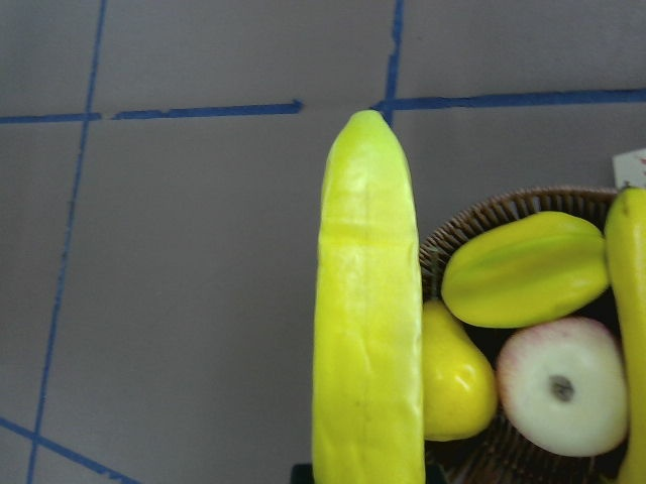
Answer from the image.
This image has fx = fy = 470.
<question>Let me know the depth of the yellow pear located at (460, 395).
[1] 18 cm [2] 27 cm</question>
<answer>2</answer>
<question>The ribbed starfruit located at (530, 271): how long?
[1] 10 cm [2] 16 cm</question>
<answer>1</answer>
<question>How wide does the hand have to open to take the ribbed starfruit located at (530, 271)?
[1] 6 cm [2] 4 cm</question>
<answer>1</answer>
<question>What's the distance to the paper tag located at (629, 165) from the camera position?
[1] 47 cm [2] 32 cm [3] 22 cm [4] 15 cm</question>
<answer>2</answer>
